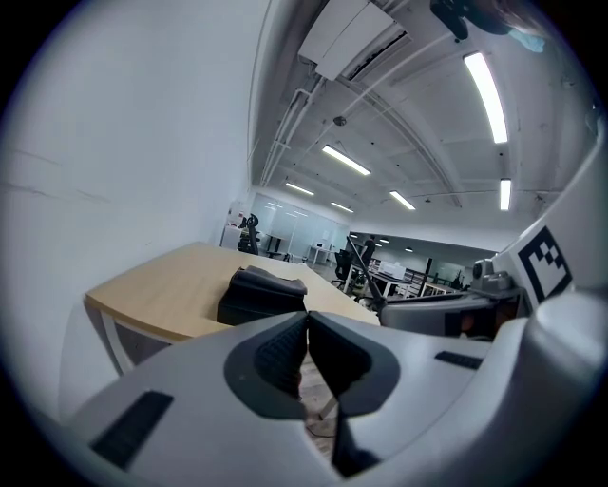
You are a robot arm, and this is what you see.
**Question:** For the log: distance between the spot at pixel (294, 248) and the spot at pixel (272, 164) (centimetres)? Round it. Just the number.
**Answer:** 285

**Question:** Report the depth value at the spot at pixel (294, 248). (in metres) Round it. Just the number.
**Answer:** 5.09

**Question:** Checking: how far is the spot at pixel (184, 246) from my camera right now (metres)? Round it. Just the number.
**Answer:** 0.79

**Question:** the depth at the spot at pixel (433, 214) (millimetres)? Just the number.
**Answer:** 3906

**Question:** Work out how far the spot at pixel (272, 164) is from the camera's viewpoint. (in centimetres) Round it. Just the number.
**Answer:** 363

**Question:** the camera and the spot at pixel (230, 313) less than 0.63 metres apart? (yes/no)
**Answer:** yes

